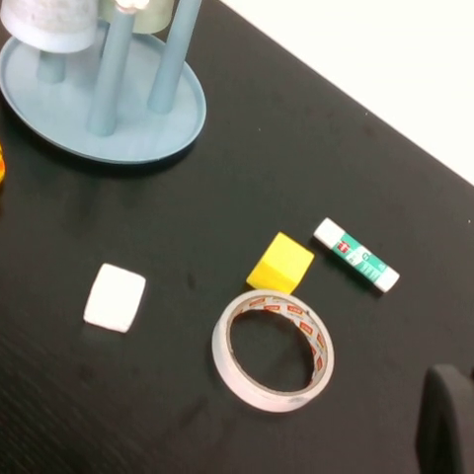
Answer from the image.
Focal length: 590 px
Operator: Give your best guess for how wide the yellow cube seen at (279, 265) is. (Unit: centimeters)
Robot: approximately 3.7cm
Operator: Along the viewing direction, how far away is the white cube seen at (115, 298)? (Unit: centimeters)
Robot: approximately 42.3cm
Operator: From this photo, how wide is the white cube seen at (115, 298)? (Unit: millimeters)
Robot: approximately 35mm
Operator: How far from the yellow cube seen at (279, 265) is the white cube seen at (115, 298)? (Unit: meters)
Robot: approximately 0.134m
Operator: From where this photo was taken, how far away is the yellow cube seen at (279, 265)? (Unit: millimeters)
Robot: approximately 473mm
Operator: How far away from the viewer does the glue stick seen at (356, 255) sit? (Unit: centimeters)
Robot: approximately 53.7cm
